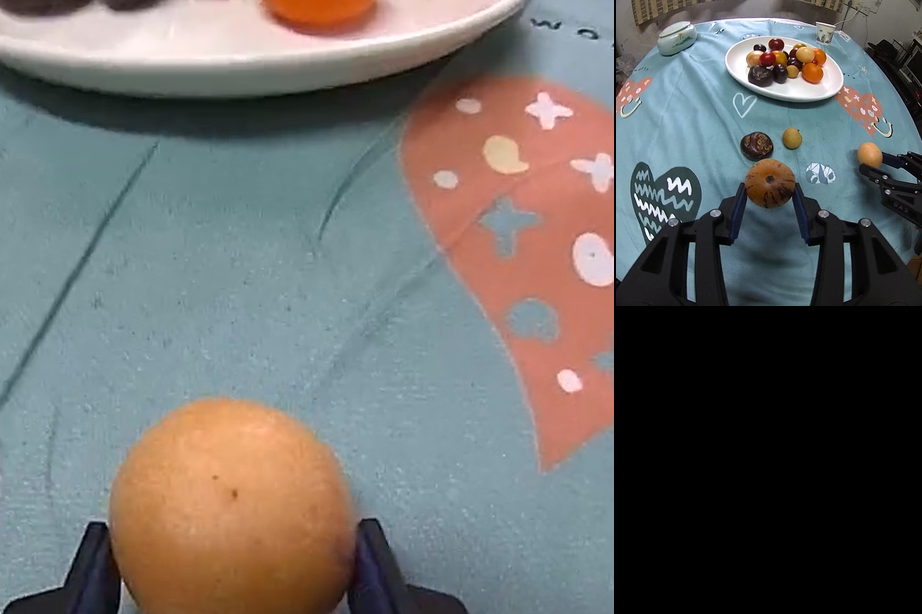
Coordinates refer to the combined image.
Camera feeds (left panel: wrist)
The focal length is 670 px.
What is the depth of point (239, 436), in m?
0.109
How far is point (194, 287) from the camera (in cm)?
17.1
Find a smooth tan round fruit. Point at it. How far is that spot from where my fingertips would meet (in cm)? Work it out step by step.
Where the fingertips would meet: pixel (243, 555), depth ≈ 12.9 cm
Smooth tan round fruit: pixel (234, 523), depth ≈ 10.0 cm
Ahead = object depth − fingertip depth = 10.0 − 12.9 = -2.9 cm
Right of the fingertips ≈ -0.2 cm
Down from the fingertips ≈ -1.3 cm
Straight-line distance = √(ahead² + right² + down²) = √((-2.9)² + (-0.2)² + (-1.3)²) = 3.2 cm
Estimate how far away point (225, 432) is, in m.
0.110
